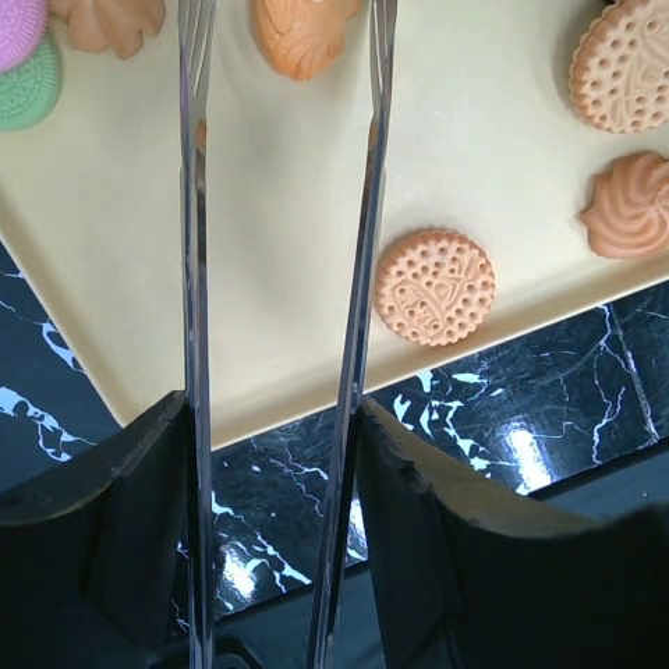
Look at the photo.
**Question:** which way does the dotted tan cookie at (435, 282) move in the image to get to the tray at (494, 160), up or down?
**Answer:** up

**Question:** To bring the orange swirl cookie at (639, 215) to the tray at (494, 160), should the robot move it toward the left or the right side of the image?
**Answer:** left

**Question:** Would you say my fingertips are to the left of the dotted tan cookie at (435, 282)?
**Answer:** yes

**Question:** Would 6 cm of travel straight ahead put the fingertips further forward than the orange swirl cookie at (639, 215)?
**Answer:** no

